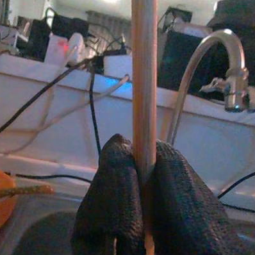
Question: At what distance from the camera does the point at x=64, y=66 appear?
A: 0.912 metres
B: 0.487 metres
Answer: B

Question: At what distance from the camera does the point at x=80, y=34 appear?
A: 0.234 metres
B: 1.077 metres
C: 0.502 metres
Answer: C

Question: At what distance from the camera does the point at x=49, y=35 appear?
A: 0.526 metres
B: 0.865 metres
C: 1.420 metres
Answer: A

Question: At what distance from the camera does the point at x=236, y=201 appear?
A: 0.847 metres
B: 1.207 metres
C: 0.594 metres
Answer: C

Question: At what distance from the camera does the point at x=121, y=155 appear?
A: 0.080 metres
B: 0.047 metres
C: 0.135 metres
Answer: A

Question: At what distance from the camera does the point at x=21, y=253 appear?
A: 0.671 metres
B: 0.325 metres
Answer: B

